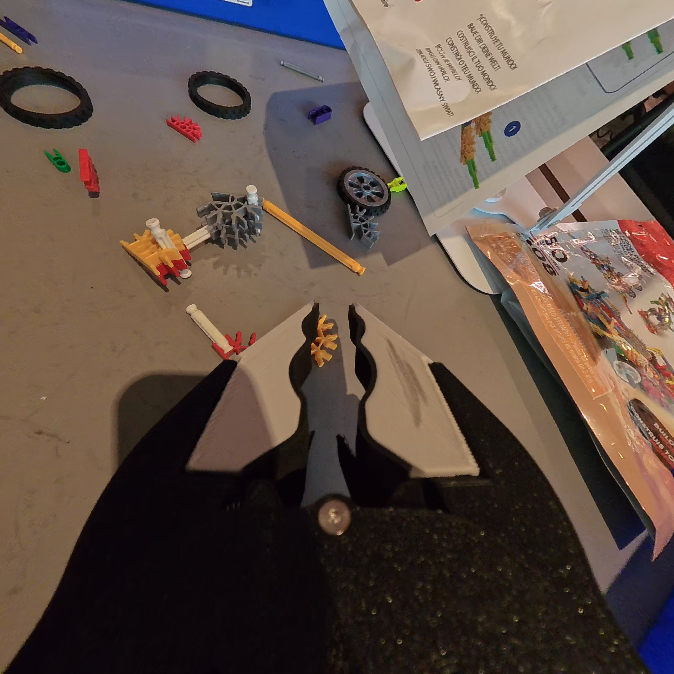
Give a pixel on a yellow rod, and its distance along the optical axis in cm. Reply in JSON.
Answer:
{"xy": [314, 237], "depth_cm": 19.4}

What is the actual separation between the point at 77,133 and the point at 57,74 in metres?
0.043

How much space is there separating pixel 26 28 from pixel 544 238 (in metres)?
0.436

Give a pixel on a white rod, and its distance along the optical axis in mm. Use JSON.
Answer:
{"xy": [206, 323], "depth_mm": 150}

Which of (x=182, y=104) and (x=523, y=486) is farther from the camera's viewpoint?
(x=182, y=104)

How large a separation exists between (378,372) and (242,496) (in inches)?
2.01

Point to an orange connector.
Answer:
(323, 341)

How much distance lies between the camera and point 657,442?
19.7 cm

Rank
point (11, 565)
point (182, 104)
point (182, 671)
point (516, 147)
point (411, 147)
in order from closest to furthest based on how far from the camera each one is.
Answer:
1. point (182, 671)
2. point (11, 565)
3. point (516, 147)
4. point (411, 147)
5. point (182, 104)

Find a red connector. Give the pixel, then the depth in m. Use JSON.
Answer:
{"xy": [235, 343], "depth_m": 0.152}

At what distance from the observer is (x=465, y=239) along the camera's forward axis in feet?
0.796

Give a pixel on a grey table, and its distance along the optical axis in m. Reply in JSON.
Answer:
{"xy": [109, 328], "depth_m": 0.141}

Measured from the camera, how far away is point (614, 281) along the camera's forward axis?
28.3 centimetres

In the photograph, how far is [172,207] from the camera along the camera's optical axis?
0.577 feet

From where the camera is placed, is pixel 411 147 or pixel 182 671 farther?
pixel 411 147

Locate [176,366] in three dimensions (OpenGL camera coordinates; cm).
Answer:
(-8.1, -1.5, -14.3)

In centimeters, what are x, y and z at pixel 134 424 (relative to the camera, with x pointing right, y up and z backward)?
(-9.2, -4.0, -12.9)

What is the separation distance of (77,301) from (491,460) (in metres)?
0.188

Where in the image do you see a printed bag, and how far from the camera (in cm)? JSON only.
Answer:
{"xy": [583, 310], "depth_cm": 24.4}

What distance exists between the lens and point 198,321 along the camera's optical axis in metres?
0.150

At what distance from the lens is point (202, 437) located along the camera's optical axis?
7.0 cm

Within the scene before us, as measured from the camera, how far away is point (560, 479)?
18.5cm

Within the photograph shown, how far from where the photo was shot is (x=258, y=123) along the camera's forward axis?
226mm
